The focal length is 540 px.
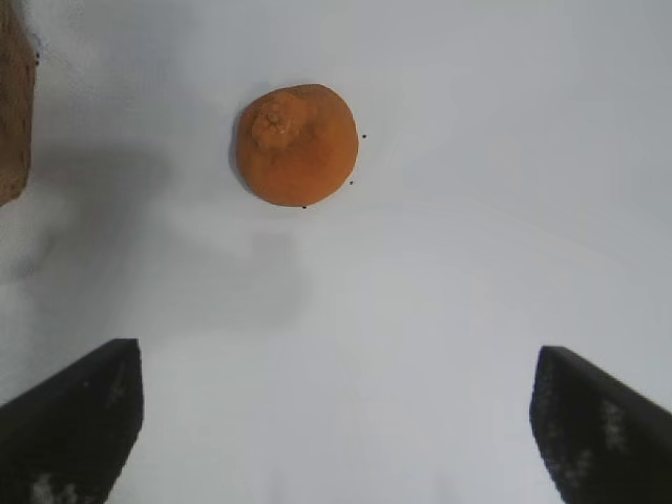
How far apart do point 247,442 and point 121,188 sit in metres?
0.175

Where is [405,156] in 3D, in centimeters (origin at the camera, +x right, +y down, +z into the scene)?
(4.1, -5.1, 33.0)

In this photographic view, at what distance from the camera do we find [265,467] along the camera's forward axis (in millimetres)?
321

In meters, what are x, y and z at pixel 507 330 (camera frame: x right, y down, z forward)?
(0.099, 0.053, 0.318)

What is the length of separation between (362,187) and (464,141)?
6.8 centimetres

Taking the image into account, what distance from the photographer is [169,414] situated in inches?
12.90

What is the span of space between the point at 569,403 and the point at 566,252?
232mm

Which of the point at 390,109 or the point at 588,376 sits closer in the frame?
the point at 588,376

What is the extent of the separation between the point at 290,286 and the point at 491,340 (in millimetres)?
124

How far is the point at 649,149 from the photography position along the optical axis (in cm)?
32.1

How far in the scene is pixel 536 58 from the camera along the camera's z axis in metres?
0.331

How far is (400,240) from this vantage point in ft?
1.070

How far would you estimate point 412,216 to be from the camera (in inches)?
12.88

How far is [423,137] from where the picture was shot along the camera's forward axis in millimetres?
331

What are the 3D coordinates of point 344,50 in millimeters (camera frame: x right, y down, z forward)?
(3, -119, 339)

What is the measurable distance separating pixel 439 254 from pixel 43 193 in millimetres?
251

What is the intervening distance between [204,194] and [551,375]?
0.866 feet

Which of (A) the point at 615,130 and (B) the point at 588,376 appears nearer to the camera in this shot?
(B) the point at 588,376

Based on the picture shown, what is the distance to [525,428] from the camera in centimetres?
31.2

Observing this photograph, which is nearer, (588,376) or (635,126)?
(588,376)

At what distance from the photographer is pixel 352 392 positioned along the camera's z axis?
321 mm
